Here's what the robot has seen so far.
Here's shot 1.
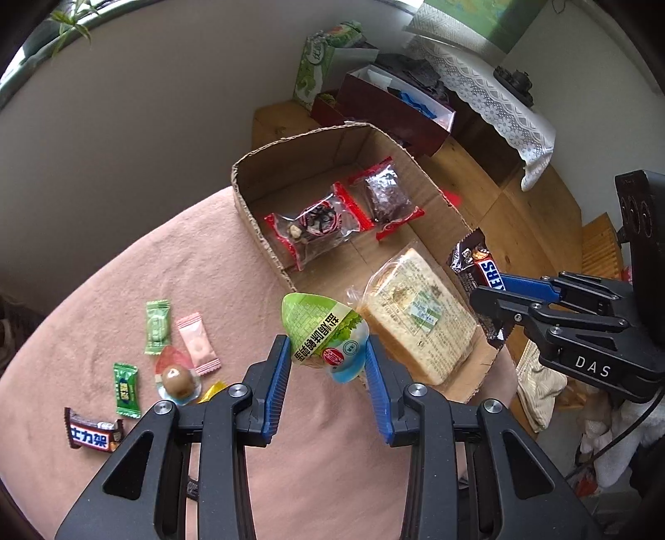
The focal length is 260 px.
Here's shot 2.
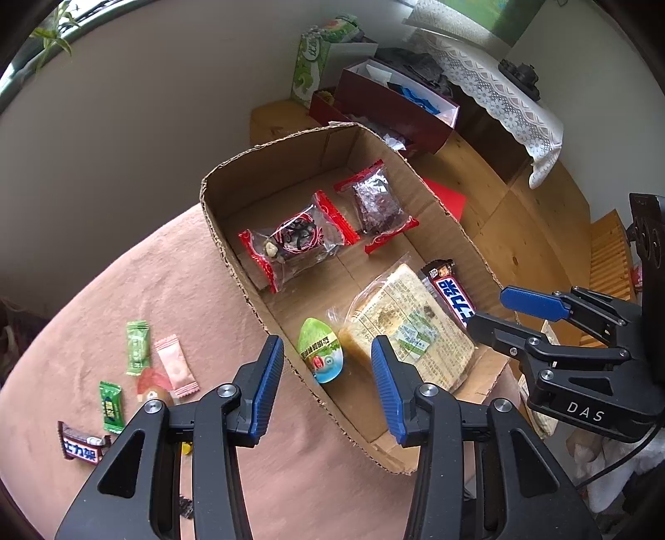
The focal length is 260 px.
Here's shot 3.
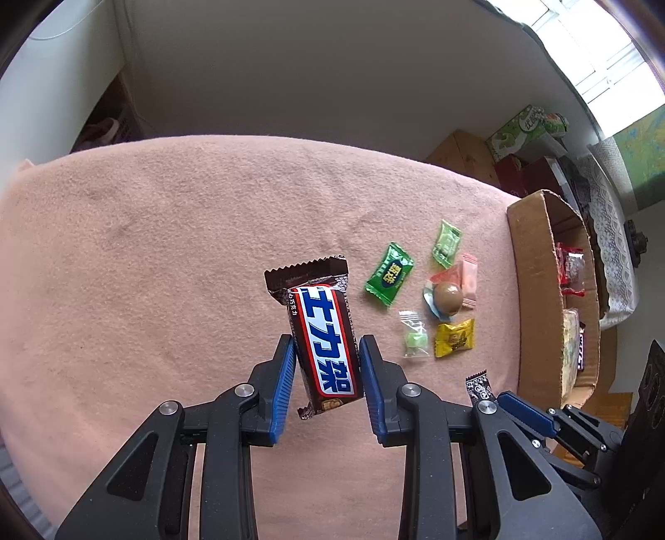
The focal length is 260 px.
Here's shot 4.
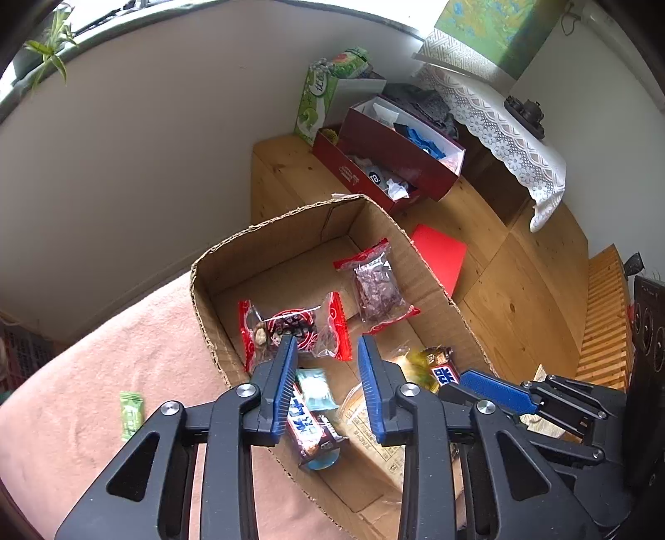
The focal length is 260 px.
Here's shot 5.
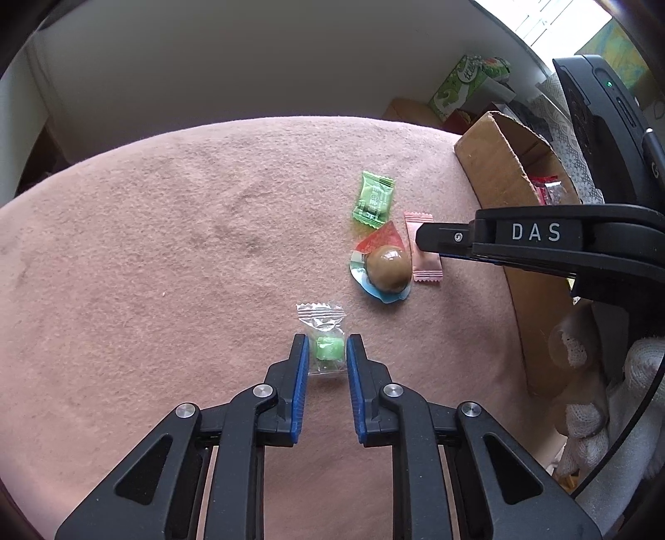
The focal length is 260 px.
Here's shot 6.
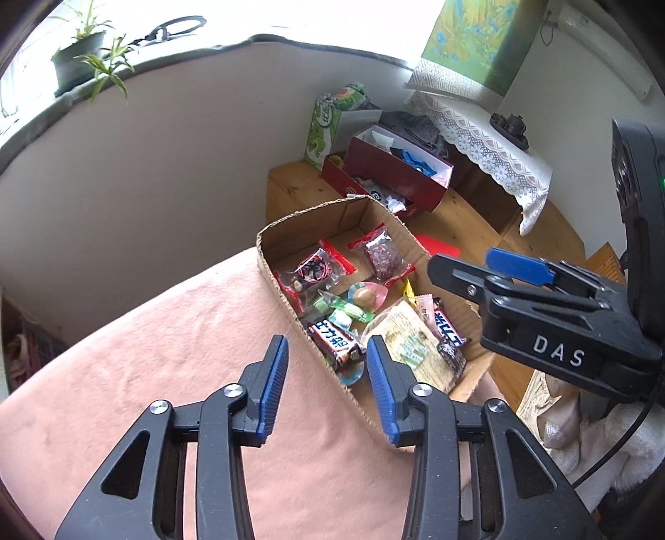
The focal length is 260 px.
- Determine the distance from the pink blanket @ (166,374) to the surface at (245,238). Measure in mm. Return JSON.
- {"value_mm": 828}
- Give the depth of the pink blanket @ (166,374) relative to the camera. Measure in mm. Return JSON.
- {"value_mm": 214}
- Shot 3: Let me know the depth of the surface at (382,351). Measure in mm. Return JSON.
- {"value_mm": 178}
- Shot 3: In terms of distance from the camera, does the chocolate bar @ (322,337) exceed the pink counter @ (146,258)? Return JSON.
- {"value": false}
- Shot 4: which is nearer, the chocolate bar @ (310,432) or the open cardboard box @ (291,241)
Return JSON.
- {"value": "chocolate bar"}
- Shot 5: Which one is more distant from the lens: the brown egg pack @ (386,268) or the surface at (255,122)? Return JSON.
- {"value": "surface at (255,122)"}
